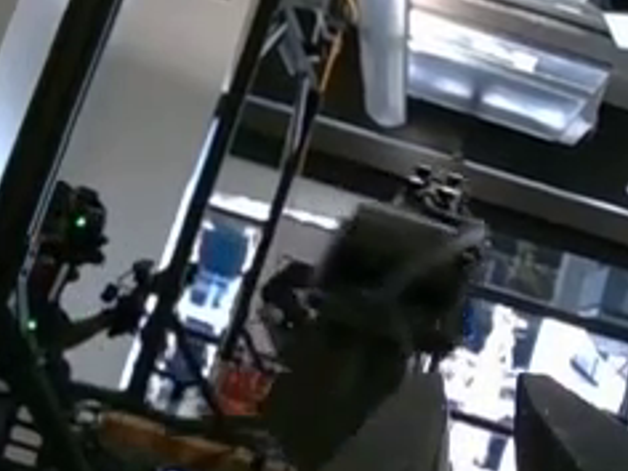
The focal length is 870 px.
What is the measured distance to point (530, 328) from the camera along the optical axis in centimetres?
434.9

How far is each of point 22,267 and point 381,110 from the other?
3928 millimetres

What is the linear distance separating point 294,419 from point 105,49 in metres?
0.547

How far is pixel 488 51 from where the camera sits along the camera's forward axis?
160.39 inches

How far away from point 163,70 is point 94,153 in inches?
20.31

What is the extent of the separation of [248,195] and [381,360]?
306.4cm

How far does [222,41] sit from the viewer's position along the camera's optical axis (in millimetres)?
4335

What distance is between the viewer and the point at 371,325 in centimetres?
37.4

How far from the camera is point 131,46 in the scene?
4391mm

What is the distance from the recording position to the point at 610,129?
4461 mm

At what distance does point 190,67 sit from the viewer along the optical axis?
4328 millimetres

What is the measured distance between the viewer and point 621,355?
423.4 centimetres

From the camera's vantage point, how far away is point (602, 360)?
13.927 feet

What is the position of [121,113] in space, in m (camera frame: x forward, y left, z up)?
(4.328, 0.906, 0.582)

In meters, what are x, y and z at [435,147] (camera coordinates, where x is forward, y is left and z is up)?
(4.649, -0.660, 0.470)

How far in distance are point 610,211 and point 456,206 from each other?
406.2cm

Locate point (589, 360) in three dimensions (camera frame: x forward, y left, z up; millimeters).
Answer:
(4257, -1402, -634)
